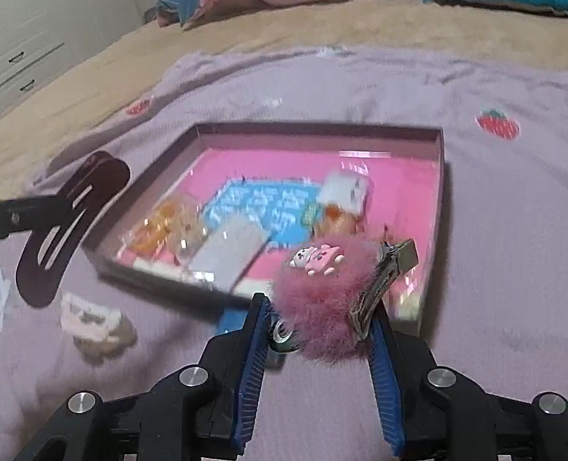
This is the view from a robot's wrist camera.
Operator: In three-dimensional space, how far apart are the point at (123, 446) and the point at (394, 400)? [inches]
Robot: ~2.4 inches
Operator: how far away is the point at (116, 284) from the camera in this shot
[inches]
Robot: ~12.8 inches
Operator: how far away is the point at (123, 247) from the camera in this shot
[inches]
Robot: ~14.4 inches
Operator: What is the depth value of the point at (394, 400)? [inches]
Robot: ~3.0 inches
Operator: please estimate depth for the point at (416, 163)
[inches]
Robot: ~14.5 inches
